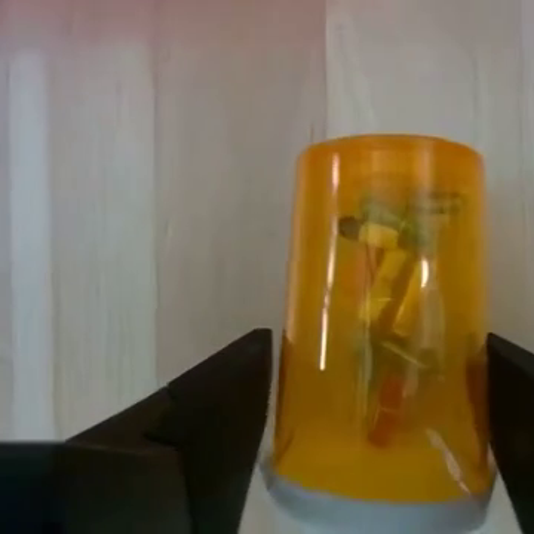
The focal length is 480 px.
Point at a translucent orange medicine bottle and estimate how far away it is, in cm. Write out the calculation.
Location: (386, 297)
Opposite edges: (284, 333), (485, 333)
Size in the image = 485 - 284 = 201 px
True size ~ 4.1 cm
Distance = focal length * true size / size in the image = 480 * 4.1 / 201 = 9.8 cm
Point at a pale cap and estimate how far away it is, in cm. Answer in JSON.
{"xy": [383, 512], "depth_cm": 8.6}
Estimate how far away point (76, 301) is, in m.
0.14
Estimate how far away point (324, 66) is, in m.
0.13
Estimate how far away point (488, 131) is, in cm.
12.0
